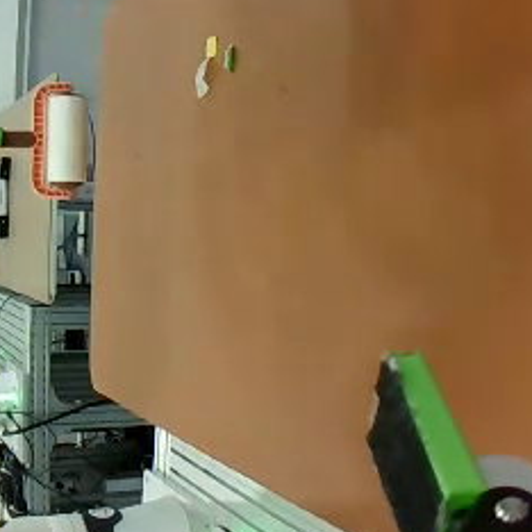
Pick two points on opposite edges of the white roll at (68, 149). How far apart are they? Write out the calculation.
Actual size ≈ 10.0 cm
Endpoints: (68, 96), (68, 183)
Size in pixels = 183 − 96 = 87 px
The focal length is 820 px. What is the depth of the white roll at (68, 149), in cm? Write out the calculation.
Distance from the camera = focal length × actual size ÷ size in pixels = 820 × 10.0 ÷ 87 = 94.3 cm
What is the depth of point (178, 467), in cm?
106.2
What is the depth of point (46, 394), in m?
1.91
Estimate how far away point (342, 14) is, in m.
0.69
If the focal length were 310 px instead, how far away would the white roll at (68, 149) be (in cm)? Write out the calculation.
Distance from the camera = focal length × actual size ÷ size in pixels = 310 × 10.0 ÷ 87 = 35.6 cm
